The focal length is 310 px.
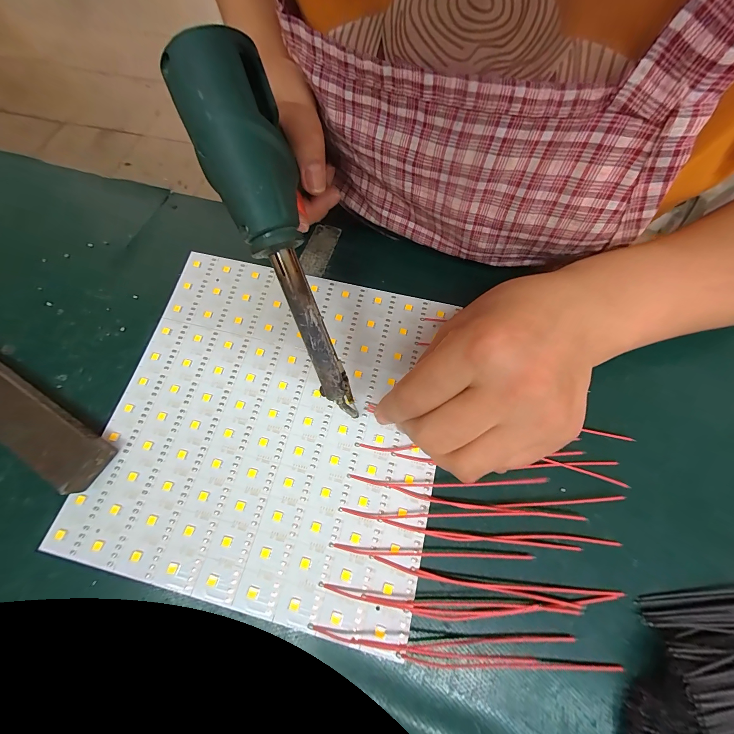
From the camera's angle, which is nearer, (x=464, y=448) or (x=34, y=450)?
(x=464, y=448)

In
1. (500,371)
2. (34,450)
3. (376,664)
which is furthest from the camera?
(34,450)

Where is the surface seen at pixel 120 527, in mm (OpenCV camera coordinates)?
(-144, 93, 180)

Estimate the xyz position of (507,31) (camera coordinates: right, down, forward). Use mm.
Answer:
(64, -153, 141)

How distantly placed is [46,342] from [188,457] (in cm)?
14.2

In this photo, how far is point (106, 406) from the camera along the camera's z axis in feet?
0.68

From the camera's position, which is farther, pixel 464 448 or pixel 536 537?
pixel 536 537

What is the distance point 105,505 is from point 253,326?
14.0 cm

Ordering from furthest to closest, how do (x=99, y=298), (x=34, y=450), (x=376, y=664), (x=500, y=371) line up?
(x=99, y=298), (x=34, y=450), (x=376, y=664), (x=500, y=371)

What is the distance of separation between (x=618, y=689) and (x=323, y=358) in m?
0.23

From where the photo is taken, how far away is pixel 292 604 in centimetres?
16.6

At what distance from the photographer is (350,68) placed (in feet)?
0.53

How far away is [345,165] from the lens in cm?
22.7

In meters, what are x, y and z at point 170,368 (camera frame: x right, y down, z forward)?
(-0.138, 0.001, 0.216)

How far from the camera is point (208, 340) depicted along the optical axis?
0.22 m

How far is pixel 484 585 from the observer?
0.564ft

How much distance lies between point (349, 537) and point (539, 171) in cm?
22.1

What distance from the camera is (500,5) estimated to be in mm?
136

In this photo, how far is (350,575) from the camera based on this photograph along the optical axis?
172 mm

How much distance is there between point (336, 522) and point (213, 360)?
0.14 m

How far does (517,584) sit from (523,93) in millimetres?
248

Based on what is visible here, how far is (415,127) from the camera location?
0.560 feet
